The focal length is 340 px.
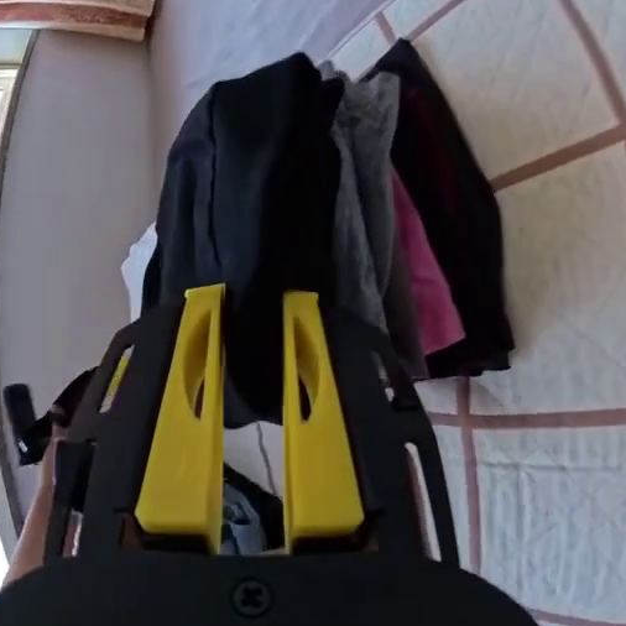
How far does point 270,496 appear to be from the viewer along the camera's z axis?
472 mm

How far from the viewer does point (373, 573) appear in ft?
0.153

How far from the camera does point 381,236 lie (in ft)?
0.585

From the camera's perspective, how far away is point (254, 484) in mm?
506

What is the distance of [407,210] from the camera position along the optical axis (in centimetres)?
21.4

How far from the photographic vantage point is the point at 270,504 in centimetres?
46.5

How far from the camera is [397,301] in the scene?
0.619 ft

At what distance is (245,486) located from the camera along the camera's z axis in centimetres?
50.5

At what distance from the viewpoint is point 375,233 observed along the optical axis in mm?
178
